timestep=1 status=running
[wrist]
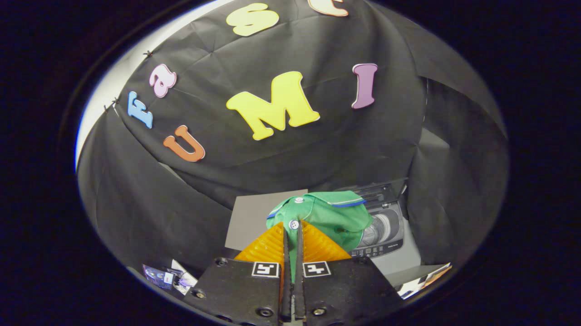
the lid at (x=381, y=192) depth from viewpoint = 0.51 metres.
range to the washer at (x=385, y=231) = 0.55 metres.
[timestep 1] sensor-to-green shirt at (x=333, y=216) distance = 0.13 metres.
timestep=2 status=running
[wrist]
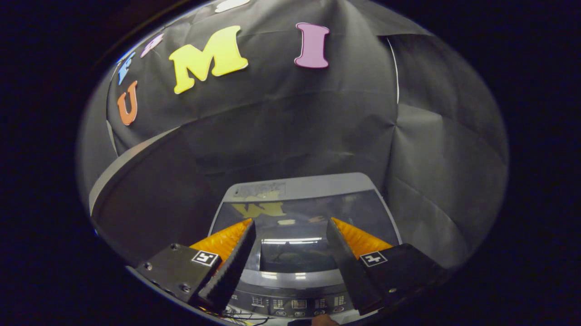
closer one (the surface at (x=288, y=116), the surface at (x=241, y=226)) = The surface at (x=241, y=226).
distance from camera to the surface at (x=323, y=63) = 0.45 metres.
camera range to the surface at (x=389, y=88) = 0.42 metres.
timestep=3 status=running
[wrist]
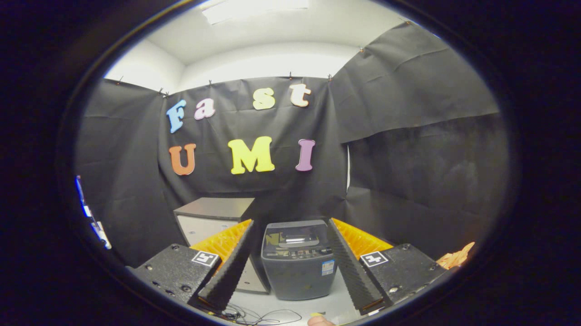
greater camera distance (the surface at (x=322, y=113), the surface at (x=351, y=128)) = The surface at (x=322, y=113).
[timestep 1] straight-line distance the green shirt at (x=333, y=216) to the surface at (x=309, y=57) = 0.60 metres.
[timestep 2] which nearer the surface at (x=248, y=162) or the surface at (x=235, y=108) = The surface at (x=235, y=108).
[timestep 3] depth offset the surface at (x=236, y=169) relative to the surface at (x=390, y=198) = 0.42 metres.
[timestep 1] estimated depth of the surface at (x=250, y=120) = 0.66 metres.
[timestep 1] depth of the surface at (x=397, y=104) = 0.55 metres.
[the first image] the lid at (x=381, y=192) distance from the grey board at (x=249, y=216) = 0.58 metres.
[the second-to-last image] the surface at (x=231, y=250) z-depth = 0.08 metres.
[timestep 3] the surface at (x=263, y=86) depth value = 1.14 metres.
